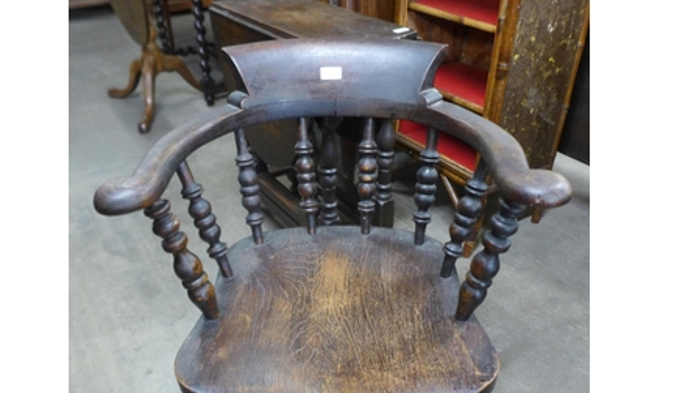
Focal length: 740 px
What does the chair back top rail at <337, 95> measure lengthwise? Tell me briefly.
Looks like 64.7 centimetres.
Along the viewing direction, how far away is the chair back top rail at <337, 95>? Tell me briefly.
Approximately 106.9 centimetres.
